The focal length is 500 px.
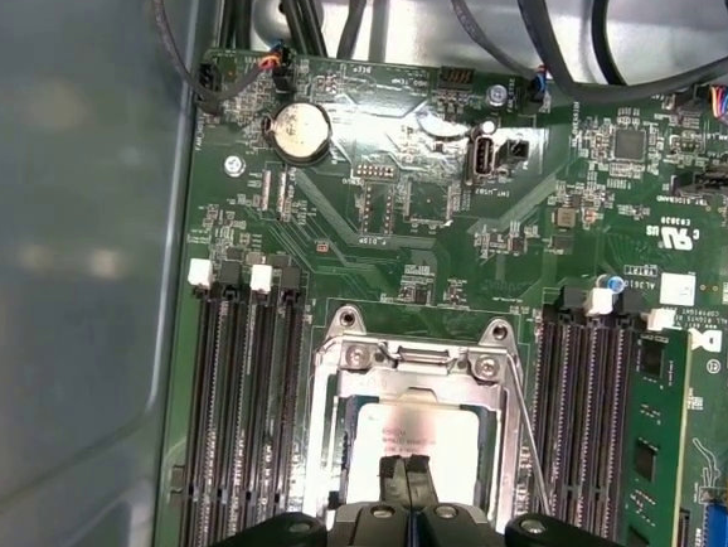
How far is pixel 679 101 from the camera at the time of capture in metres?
0.186

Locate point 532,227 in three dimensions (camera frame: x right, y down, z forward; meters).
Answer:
(0.063, -0.017, 0.185)

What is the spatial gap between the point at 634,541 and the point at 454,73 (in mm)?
177

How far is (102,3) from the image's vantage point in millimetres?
126

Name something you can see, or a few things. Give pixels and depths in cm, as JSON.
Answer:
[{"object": "cpu", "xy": [416, 434], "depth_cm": 17.5}, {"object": "green motherboard", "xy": [389, 216], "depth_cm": 18.5}]

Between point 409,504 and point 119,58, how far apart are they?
0.140m

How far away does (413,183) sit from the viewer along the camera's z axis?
0.186m

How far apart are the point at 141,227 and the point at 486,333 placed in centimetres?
12.4

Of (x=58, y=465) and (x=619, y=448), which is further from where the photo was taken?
(x=619, y=448)

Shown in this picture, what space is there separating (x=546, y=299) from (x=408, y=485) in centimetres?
8.9

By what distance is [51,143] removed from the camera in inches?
4.37

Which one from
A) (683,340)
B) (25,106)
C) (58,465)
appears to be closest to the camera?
(25,106)

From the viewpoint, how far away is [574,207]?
18.4cm

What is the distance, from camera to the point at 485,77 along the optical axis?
0.612 ft

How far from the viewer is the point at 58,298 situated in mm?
119

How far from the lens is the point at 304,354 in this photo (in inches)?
7.20

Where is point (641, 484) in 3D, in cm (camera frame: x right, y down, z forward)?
(9.5, 7.2, 16.6)

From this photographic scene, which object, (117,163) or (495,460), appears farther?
(495,460)
